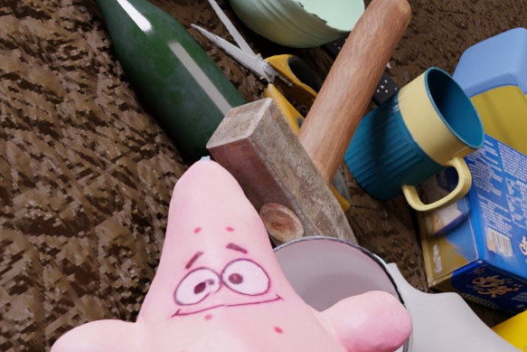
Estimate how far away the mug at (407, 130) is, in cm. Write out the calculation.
Opposite edges: (359, 186), (471, 101)
True size ≈ 12.6 cm
Size in the image = √((471 - 359)² + (186 - 101)²) = 141 px
Focal length ≈ 830 px
Depth = focal length × true size / size in the image = 830 × 12.6 / 141 = 74.2 cm
